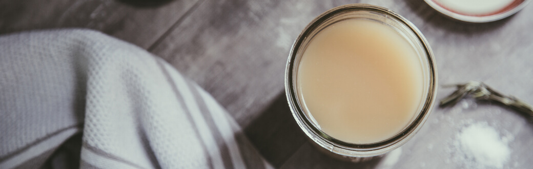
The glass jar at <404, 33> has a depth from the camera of 244 millimeters.
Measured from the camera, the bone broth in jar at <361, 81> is 239 millimeters away.
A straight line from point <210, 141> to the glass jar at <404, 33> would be 146 millimeters long.
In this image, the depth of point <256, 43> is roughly 326 millimeters.
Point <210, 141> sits 296 millimeters from the camera.
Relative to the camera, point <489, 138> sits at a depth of 313 millimeters.
